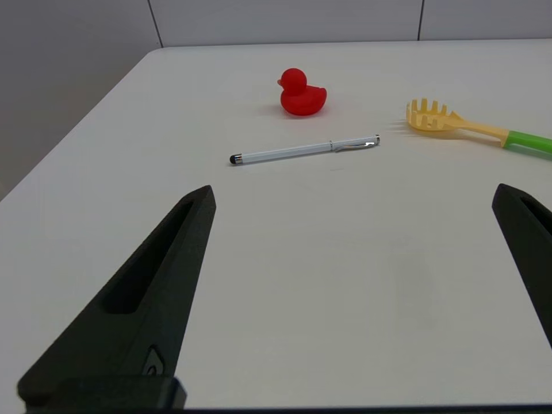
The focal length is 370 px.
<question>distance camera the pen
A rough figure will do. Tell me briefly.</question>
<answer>Roughly 342 millimetres from the viewpoint.</answer>
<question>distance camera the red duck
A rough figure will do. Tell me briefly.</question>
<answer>Roughly 391 millimetres from the viewpoint.</answer>
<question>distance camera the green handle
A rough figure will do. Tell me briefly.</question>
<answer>Roughly 327 millimetres from the viewpoint.</answer>
